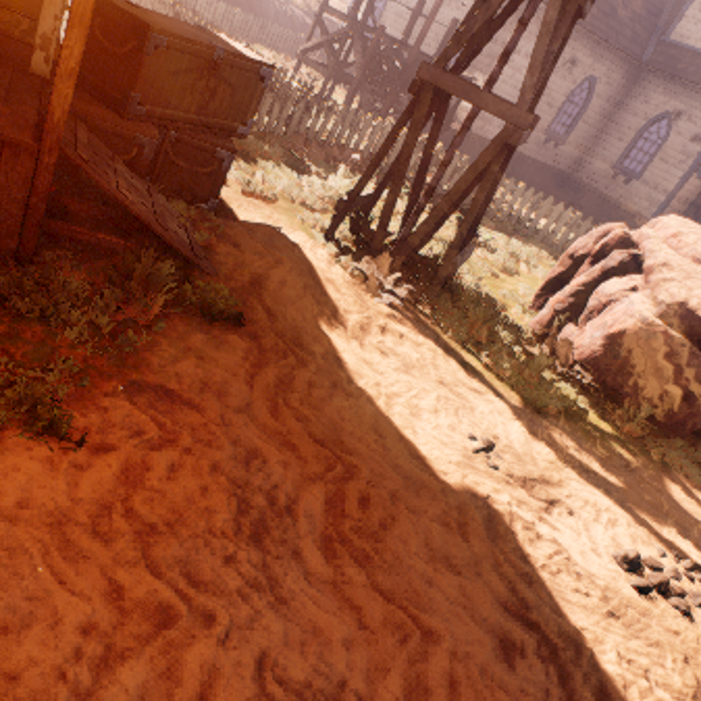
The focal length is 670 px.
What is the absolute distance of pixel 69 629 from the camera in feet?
8.77

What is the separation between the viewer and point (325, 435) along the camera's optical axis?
5.15 metres

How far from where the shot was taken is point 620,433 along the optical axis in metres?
8.31

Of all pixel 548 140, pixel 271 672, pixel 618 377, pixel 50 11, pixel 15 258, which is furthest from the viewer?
pixel 548 140

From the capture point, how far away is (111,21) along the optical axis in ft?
22.2

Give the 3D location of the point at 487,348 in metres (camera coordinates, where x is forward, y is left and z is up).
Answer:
(8.48, -1.58, -0.01)

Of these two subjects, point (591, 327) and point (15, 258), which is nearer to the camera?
point (15, 258)

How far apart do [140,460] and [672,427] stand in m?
7.17

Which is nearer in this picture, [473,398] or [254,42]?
[473,398]

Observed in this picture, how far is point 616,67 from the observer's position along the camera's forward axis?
25844 mm

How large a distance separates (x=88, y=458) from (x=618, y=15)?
26251 mm

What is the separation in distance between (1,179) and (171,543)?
3.09 metres

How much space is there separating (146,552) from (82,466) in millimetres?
681

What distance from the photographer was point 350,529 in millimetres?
4285

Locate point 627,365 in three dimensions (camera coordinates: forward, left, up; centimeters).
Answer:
(869, -323, -23)

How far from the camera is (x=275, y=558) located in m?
3.71

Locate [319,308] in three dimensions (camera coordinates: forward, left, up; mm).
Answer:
(6846, 359, 400)

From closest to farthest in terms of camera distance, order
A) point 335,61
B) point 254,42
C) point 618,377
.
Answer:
point 618,377 → point 335,61 → point 254,42

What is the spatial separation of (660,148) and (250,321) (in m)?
23.3

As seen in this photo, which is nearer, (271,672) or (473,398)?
(271,672)

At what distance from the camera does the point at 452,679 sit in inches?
142

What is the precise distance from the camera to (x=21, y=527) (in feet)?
9.88

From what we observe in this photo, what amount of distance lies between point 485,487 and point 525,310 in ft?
18.6
